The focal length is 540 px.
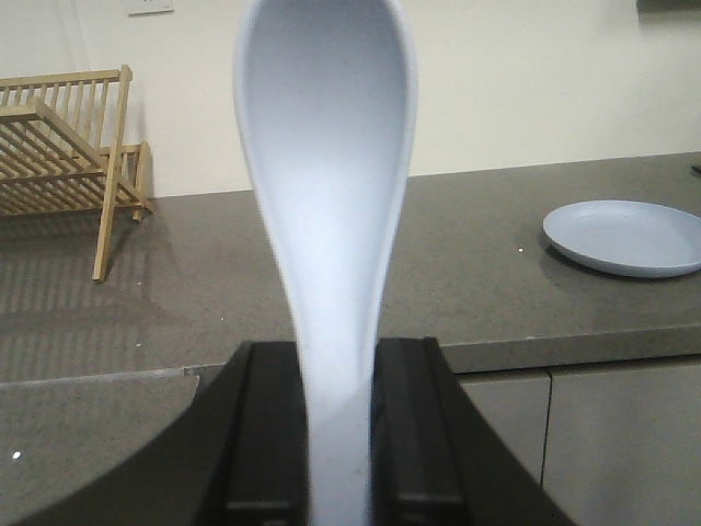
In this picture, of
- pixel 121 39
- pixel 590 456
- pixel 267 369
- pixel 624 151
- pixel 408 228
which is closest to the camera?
pixel 267 369

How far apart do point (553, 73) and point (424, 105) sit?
0.257 metres

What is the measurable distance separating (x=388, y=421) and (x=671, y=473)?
0.794 meters

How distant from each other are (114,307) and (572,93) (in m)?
0.926

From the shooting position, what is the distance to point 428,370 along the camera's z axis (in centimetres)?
10.3

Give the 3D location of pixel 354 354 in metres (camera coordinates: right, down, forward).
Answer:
(0.003, 0.023, 0.109)

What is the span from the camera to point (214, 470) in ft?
0.233

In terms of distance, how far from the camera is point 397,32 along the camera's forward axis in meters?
0.111

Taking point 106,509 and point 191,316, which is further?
point 191,316

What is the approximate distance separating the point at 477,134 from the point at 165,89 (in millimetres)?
626

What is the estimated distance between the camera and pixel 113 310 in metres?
0.723

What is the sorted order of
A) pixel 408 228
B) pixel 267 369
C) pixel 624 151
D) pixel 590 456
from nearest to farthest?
pixel 267 369
pixel 590 456
pixel 408 228
pixel 624 151

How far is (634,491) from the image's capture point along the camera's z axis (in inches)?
28.11

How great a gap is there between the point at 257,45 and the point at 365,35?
0.072ft

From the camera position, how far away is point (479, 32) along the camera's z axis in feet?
3.377

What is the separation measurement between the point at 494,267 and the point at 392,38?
0.678 meters

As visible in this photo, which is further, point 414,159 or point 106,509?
point 414,159

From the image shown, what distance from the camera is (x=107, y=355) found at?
0.633 meters

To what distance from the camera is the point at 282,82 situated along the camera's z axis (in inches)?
4.52

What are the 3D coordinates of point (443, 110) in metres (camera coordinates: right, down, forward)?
(0.212, -0.265, 1.087)

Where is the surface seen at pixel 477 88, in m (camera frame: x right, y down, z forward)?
(0.276, -0.304, 1.071)

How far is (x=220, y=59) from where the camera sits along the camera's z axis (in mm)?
1035

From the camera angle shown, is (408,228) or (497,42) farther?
(497,42)
